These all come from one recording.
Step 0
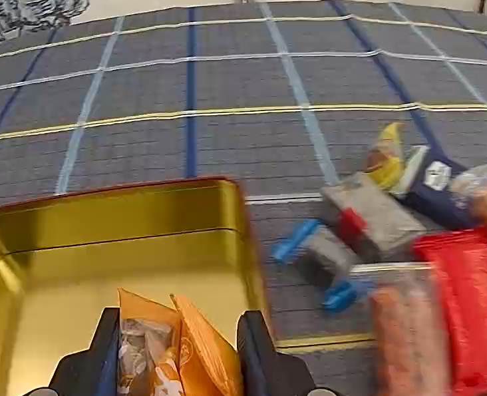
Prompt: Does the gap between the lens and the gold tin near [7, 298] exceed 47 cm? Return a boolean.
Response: False

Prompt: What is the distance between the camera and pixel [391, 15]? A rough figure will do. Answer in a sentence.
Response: I'd estimate 54 cm.

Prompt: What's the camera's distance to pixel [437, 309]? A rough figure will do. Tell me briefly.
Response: Maybe 20 cm.

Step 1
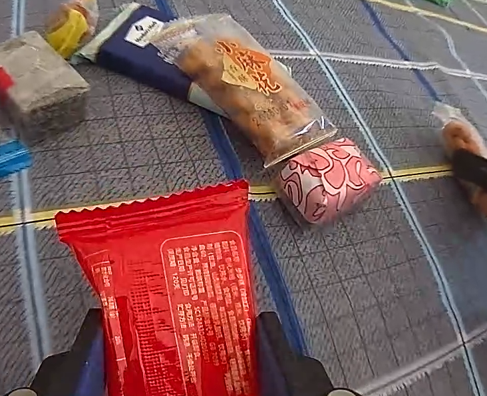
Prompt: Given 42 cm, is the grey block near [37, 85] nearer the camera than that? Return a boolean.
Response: True

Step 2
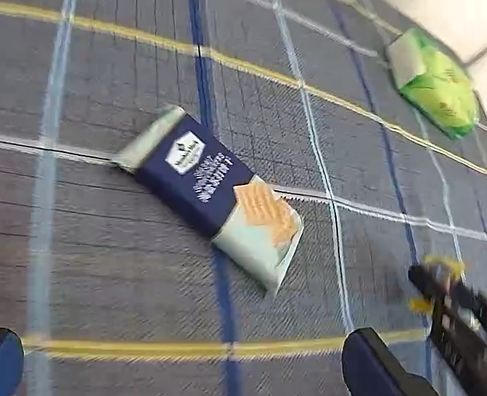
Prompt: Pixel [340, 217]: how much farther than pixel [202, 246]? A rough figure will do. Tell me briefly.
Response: 8 cm.

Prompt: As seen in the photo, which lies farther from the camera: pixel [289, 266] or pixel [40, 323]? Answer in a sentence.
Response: That's pixel [289, 266].

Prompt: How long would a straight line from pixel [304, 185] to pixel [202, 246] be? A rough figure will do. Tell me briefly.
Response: Straight line: 11 cm.

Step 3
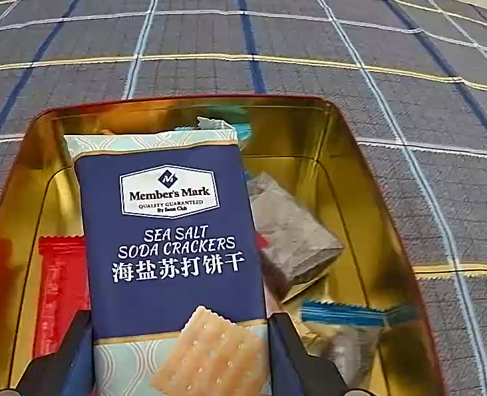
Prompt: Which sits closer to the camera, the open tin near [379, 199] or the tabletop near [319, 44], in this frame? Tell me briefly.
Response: The open tin, by the look of it.

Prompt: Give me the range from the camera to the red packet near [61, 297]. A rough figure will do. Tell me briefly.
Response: Close to 17 cm.

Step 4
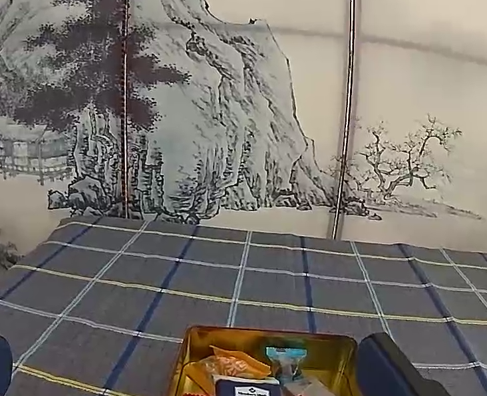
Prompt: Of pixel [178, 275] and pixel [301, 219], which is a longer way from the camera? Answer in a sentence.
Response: It would be pixel [301, 219].

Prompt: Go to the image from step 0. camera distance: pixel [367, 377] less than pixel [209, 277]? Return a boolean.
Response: True

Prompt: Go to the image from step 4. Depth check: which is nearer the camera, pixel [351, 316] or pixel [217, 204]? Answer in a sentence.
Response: Pixel [351, 316] is nearer the lens.

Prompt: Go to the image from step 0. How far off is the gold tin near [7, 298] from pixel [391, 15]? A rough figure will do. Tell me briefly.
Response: approx 59 cm

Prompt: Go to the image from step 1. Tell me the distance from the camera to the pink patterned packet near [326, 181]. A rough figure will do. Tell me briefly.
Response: 19 cm, roughly.

